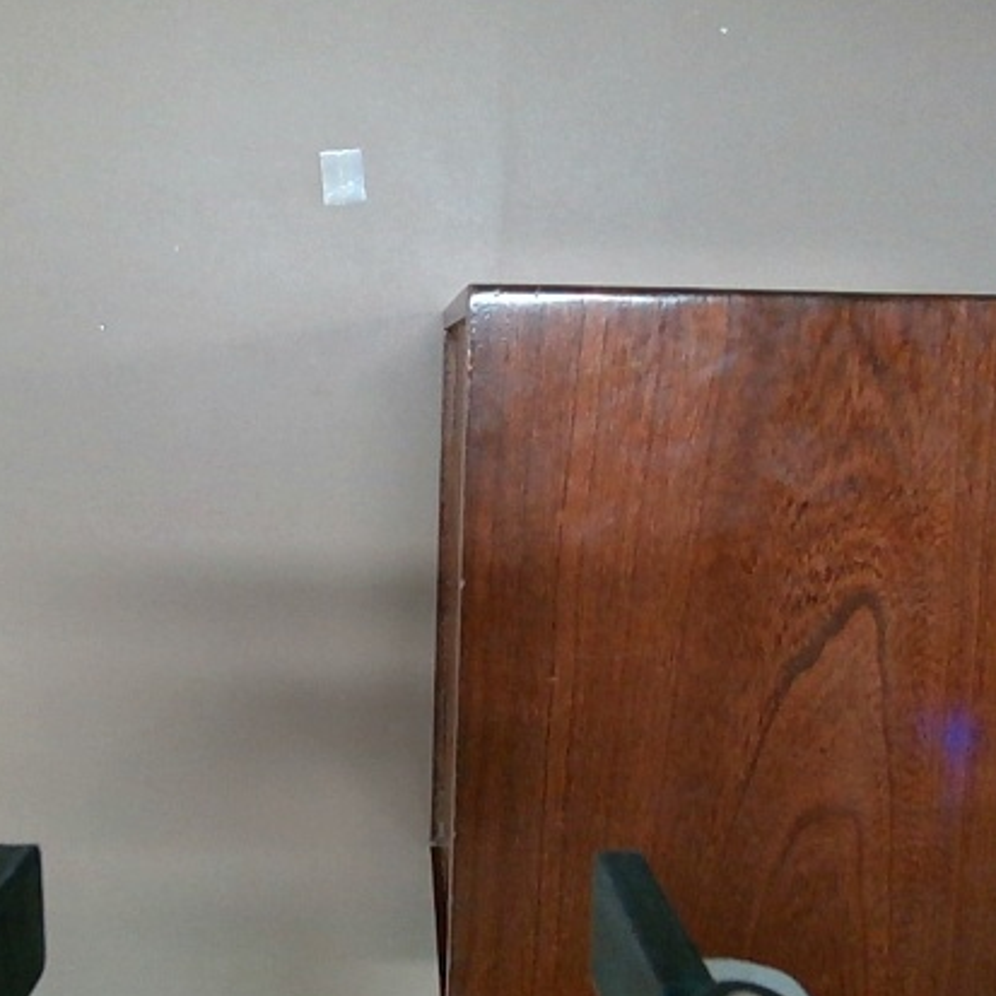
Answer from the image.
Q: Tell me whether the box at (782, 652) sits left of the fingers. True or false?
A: false
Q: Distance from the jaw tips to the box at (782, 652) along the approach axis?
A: approx. 20.0 cm
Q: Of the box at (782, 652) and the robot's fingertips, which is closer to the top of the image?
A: the box at (782, 652)
